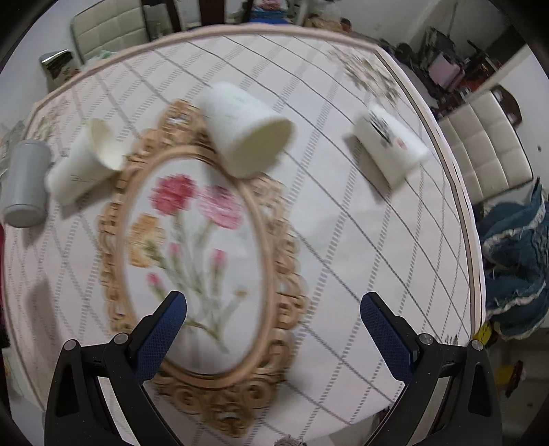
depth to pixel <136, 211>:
187 millimeters
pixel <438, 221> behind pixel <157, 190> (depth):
48 millimeters
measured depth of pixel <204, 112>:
171 millimeters
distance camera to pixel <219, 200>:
201 millimeters
